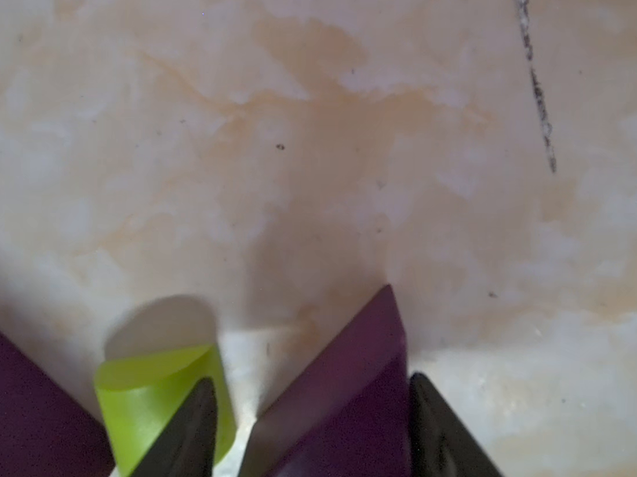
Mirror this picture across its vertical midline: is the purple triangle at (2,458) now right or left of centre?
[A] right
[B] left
A

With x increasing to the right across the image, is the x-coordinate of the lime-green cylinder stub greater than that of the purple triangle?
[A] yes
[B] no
A

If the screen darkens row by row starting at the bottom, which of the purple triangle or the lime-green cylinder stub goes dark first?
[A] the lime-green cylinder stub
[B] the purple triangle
B

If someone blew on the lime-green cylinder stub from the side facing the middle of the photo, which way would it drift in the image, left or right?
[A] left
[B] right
A

